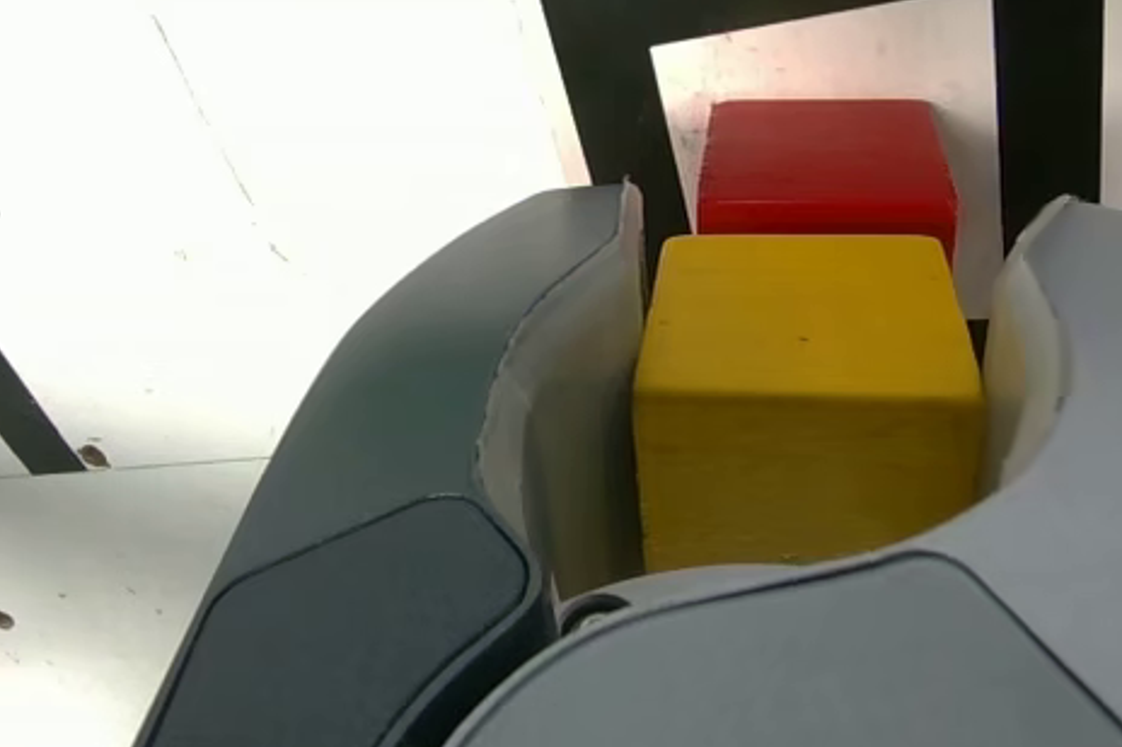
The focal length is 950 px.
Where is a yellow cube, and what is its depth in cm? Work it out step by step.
Location: (808, 388)
Endpoints: (635, 406), (977, 384)
Size in the image = sqrt((977 - 635)^2 + (406 - 384)^2) = 343 px
Actual size: about 3.9 cm
Depth = focal length * actual size / size in the image = 950 * 3.9 / 343 = 10.8 cm
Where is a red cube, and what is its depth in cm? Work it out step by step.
Location: (791, 165)
Endpoints: (705, 155), (950, 181)
Size in the image = sqrt((950 - 705)^2 + (181 - 155)^2) = 246 px
Actual size: about 4.0 cm
Depth = focal length * actual size / size in the image = 950 * 4.0 / 246 = 15.4 cm
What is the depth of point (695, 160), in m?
0.189
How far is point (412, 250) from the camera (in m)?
0.210
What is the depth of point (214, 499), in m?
0.266
